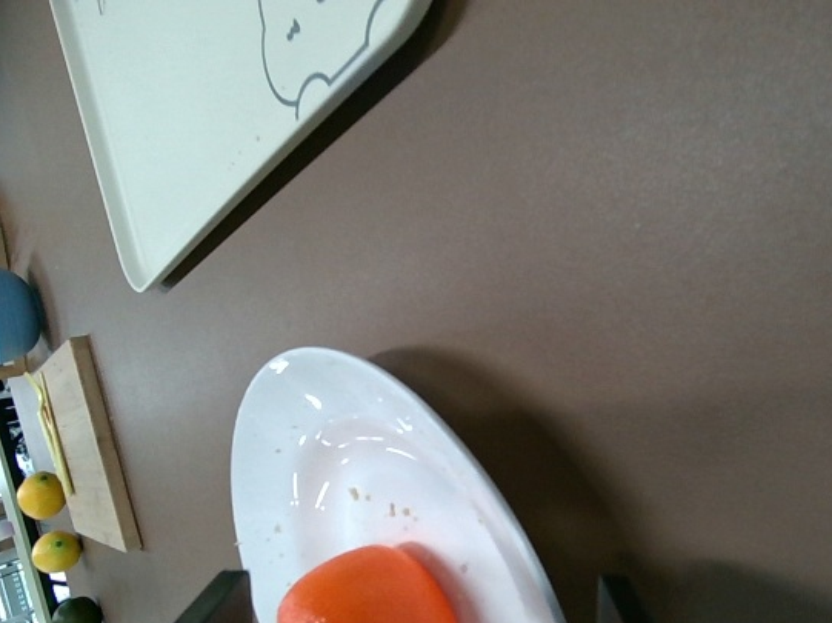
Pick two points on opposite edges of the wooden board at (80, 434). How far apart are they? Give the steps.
True size ≈ 24.1 cm
Opposite edges: (58, 348), (110, 546)
Apparent size = √((110 − 58)² + (546 − 348)²) = 205 px
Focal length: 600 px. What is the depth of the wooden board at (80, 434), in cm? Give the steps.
Distance = focal length × true size / apparent size = 600 × 24.1 / 205 = 70.5 cm
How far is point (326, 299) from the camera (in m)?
0.270
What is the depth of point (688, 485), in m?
0.159
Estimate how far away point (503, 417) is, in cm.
20.4
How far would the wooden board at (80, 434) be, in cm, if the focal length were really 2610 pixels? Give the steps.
Distance = focal length × true size / apparent size = 2610 × 24.1 / 205 = 306.8 cm
